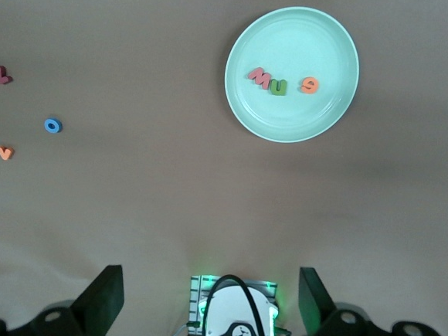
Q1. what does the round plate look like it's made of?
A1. it looks like it's made of smooth plastic.

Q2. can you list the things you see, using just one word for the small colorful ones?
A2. letters

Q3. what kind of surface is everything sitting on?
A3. it's all on a plain, smooth greyish-brown surface.

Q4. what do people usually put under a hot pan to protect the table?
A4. a trivet or pot holder

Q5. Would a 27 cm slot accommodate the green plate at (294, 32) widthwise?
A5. yep

